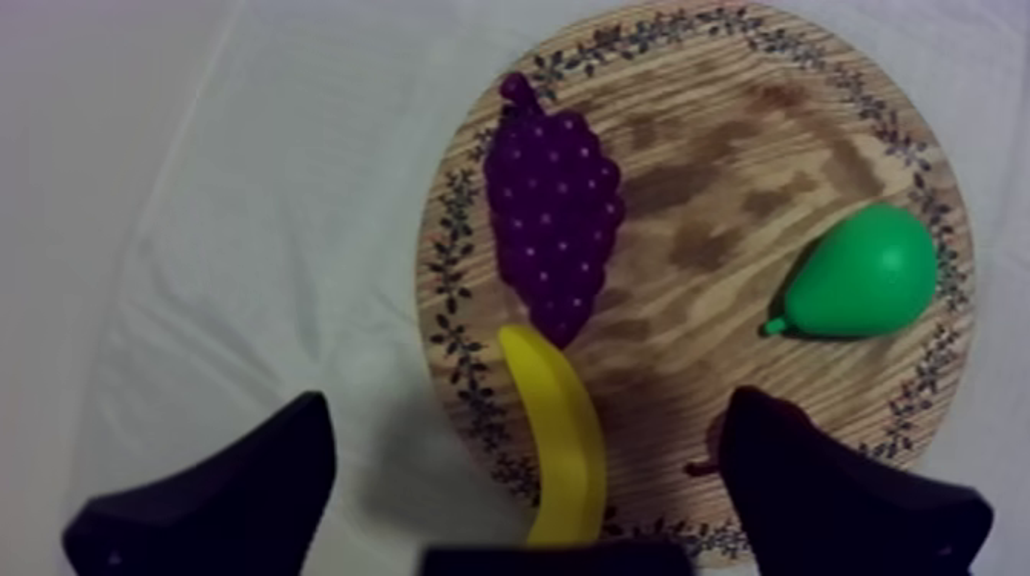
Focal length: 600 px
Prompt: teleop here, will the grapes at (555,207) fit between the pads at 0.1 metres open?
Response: yes

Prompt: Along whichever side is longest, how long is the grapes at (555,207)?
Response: approximately 0.119 metres

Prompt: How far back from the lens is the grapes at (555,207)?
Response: approximately 0.280 metres

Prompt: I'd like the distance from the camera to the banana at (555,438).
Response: approximately 0.284 metres

